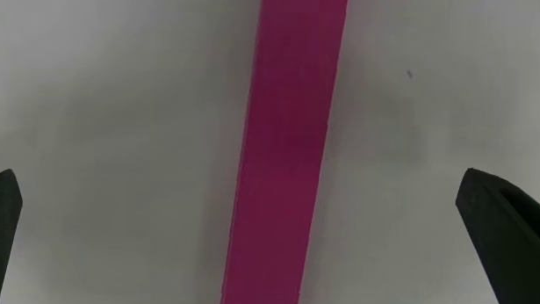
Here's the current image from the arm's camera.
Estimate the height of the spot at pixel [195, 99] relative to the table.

Relative to the table, the height of the spot at pixel [195, 99] is 0.0 cm.

